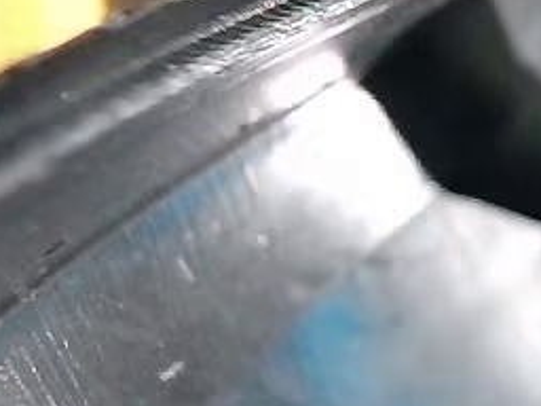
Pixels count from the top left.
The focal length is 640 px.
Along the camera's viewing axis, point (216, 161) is 65 mm out.
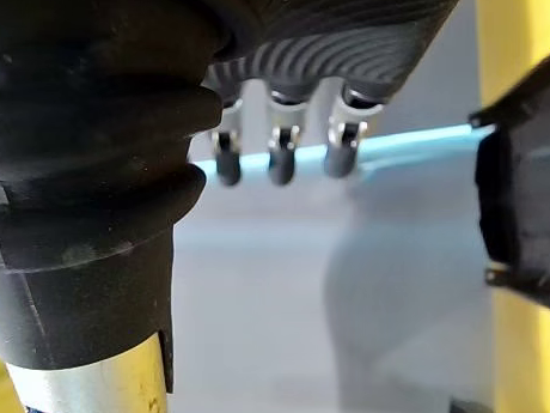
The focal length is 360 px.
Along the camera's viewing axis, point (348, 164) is 192 mm out.
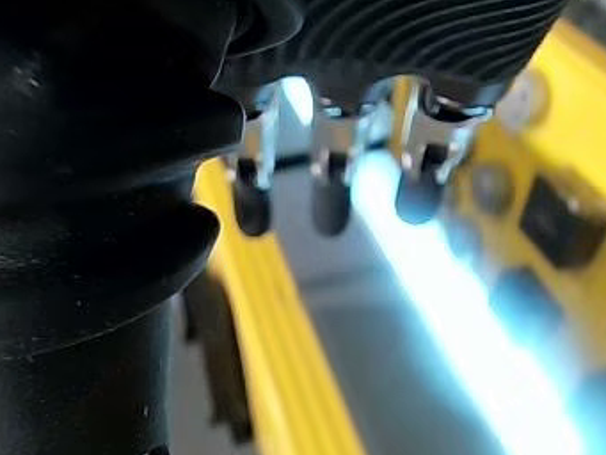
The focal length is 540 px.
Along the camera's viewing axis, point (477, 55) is 112 mm out.
